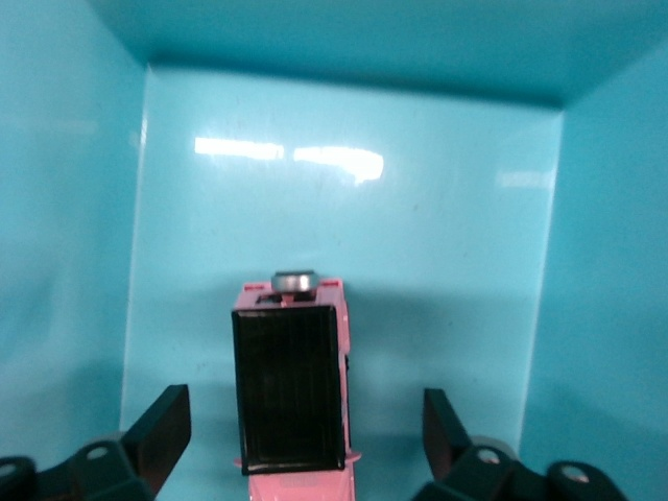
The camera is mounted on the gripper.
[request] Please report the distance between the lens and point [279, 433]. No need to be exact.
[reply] 0.16 m
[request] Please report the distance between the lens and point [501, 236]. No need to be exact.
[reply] 0.21 m
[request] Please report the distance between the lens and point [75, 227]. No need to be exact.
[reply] 0.17 m
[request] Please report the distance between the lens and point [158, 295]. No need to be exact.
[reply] 0.21 m
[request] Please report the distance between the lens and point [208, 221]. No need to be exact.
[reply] 0.21 m
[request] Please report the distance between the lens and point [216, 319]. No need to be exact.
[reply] 0.21 m
